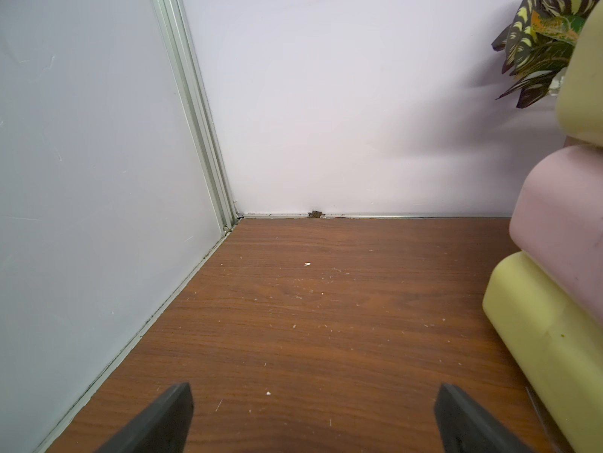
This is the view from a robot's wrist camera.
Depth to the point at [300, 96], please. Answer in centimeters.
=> 43
